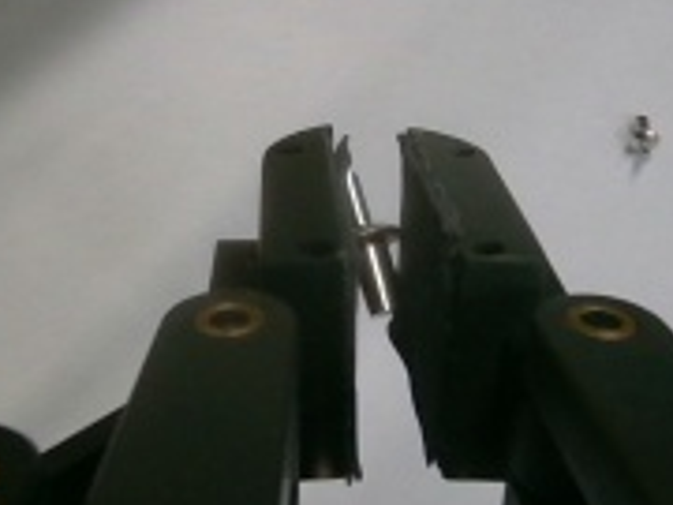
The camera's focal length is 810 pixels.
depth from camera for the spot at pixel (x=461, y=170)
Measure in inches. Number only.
4.2
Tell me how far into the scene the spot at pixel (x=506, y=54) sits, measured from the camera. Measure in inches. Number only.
10.1
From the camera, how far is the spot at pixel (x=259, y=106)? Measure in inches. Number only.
9.0
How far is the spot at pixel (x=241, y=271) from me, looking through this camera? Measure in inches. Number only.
3.8
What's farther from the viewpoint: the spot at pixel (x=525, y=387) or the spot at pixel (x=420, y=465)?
spot at pixel (x=420, y=465)
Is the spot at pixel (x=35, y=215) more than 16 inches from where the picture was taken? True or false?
False
